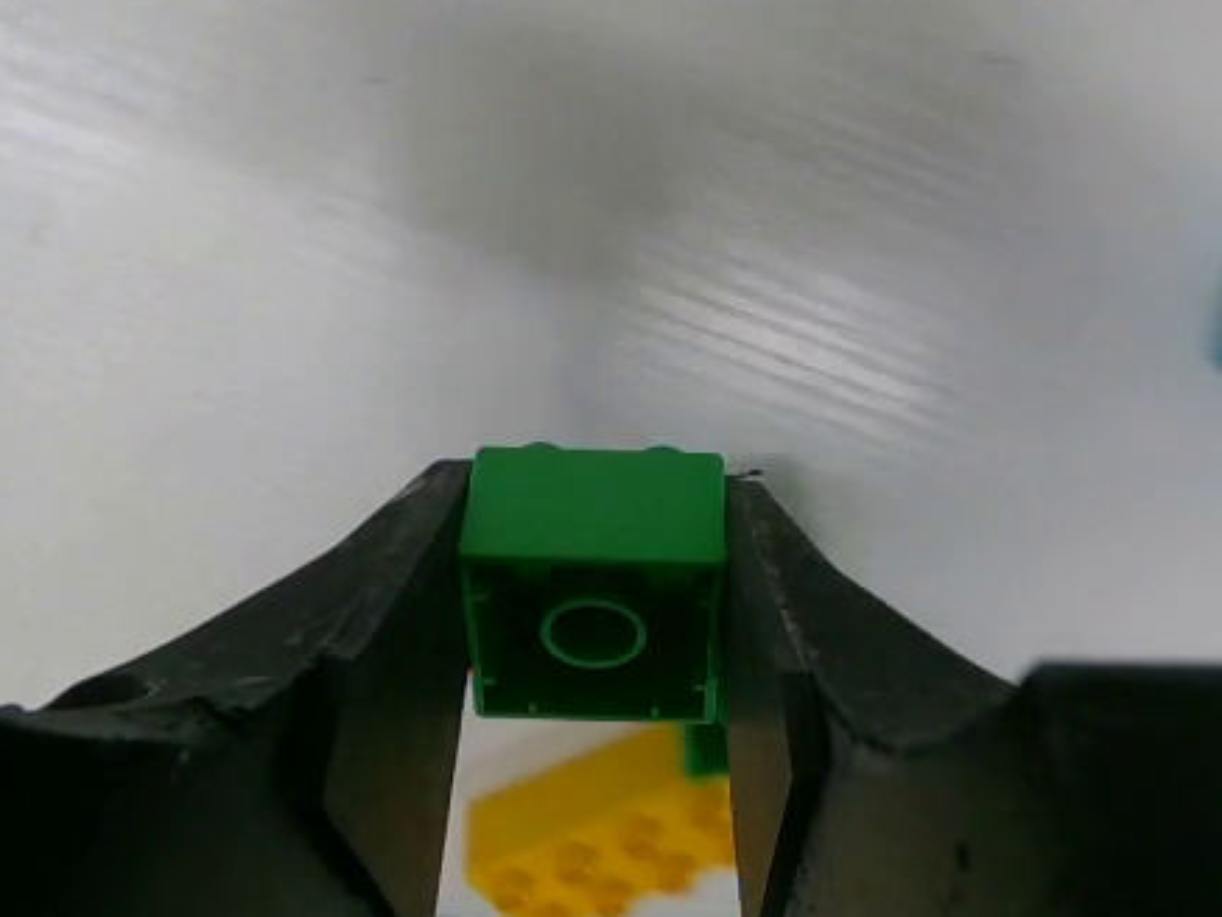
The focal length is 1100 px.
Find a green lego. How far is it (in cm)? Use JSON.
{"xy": [594, 552], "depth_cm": 12.7}
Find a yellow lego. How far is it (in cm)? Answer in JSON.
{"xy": [605, 831], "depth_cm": 23.2}
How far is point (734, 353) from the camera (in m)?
0.19
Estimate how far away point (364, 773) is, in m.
0.09
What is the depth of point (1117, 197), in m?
0.18
